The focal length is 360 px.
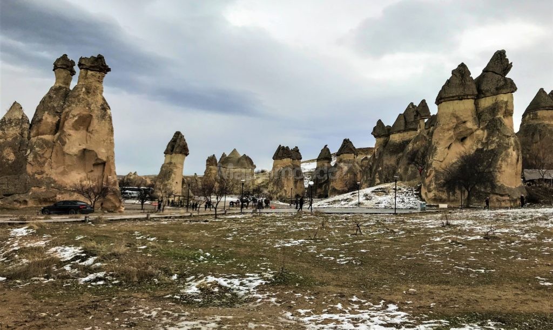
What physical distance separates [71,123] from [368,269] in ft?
93.7

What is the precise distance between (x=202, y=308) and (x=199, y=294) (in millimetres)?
1067

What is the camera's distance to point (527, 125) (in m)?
52.1

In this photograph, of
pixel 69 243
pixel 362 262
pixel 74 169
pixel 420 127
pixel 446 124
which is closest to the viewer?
pixel 362 262

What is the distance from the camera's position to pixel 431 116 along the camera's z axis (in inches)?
2140

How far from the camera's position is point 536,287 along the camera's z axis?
793 centimetres

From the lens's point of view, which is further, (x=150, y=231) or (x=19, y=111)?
(x=19, y=111)

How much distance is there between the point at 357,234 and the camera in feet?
53.5

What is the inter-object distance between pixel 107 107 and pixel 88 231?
1822 cm

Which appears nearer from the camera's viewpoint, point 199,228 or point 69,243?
point 69,243

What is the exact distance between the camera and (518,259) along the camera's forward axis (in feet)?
35.1

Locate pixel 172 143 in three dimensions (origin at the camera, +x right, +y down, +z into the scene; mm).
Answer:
(-15471, -3238, 52719)

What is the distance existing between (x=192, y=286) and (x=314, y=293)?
3.00 meters

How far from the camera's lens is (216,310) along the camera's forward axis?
6.85 m

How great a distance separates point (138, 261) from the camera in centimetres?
1063

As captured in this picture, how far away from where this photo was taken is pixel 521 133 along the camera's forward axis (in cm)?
5228

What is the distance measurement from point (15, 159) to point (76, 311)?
29893 mm

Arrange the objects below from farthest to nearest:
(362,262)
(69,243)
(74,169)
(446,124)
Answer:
(446,124), (74,169), (69,243), (362,262)

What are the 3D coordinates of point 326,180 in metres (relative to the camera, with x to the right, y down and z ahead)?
(9.34, 2.88, 66.56)

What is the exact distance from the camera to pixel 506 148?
33312mm

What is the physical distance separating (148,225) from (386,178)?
4288cm

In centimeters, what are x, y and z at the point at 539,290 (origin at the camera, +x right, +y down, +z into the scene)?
(565, 271, 764)

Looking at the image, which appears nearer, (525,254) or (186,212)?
(525,254)
